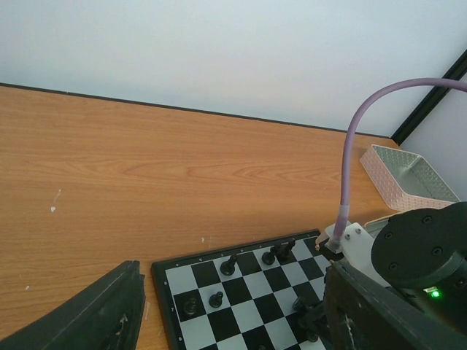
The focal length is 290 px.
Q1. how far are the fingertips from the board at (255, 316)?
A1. The distance separating the board from the fingertips is 28.3cm.

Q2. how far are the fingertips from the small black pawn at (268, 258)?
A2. The distance separating the small black pawn at (268, 258) from the fingertips is 31.8cm.

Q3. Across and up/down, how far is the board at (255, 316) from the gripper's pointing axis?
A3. The in-plane displacement from the gripper axis to the board at (255, 316) amounts to 2.6cm right and 22.6cm down.

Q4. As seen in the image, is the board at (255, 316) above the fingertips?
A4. No.

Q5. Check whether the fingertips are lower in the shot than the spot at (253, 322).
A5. No.

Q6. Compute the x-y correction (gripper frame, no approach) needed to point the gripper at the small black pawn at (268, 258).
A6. In the gripper's frame, pointing the fingers straight at the small black pawn at (268, 258) calls for a shift of 4.7cm right and 20.0cm down.

